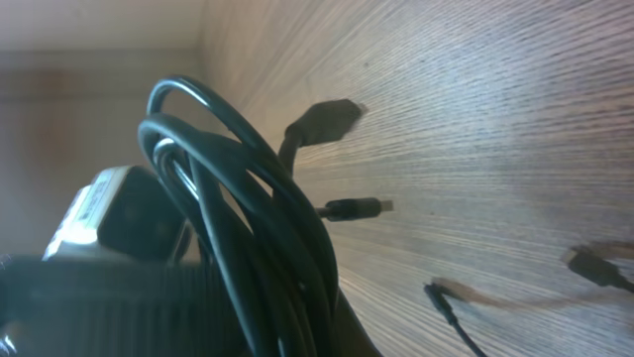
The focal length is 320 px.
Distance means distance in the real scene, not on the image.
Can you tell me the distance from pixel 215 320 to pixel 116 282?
0.030 metres

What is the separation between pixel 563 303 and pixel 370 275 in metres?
0.179

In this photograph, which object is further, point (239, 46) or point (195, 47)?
point (195, 47)

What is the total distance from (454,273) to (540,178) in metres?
0.094

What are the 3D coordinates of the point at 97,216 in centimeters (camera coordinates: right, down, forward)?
(-9.5, 1.7, 14.0)

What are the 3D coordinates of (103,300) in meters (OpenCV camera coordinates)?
(-0.052, 0.031, 0.079)

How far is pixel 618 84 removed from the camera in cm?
12.7

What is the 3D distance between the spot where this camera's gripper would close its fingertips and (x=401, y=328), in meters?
0.242

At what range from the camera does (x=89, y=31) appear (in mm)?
707

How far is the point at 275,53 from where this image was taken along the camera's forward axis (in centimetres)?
41.8

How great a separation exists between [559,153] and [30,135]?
97.6 centimetres

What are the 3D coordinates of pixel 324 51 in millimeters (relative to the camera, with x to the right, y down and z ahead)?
(10, -123, 312)

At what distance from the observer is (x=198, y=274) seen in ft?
0.251

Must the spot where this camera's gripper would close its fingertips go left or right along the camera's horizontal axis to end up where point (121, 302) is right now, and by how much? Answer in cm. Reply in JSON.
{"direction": "left", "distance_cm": 4.7}

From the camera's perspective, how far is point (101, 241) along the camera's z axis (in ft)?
0.444

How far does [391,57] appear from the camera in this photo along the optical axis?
0.233 metres

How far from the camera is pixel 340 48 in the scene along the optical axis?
287 millimetres

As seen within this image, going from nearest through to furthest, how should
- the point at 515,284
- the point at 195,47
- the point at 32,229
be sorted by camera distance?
1. the point at 515,284
2. the point at 32,229
3. the point at 195,47

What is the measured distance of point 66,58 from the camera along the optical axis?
2.541 ft

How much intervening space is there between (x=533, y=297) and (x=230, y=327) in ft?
0.586

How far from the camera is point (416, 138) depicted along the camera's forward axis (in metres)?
0.229

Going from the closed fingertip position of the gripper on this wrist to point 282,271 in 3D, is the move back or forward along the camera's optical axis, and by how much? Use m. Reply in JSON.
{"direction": "back", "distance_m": 0.017}

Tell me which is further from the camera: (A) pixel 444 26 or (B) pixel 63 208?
(B) pixel 63 208

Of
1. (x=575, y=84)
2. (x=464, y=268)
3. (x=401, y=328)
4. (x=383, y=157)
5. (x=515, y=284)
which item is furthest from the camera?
(x=401, y=328)

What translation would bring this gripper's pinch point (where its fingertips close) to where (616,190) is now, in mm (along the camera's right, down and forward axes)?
(128, -29, 39)

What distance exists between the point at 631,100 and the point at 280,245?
147 mm

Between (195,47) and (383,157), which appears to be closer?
(383,157)
